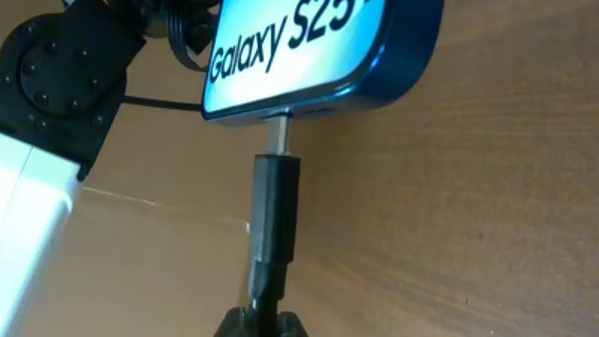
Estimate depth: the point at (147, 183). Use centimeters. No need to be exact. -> ~85 cm
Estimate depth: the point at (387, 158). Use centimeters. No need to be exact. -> ~58 cm
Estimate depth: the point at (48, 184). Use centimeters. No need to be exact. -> ~23 cm
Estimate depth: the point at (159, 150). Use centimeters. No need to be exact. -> ~86 cm
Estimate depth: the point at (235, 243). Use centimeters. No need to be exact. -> ~92 cm
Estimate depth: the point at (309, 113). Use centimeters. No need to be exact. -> ~8 cm
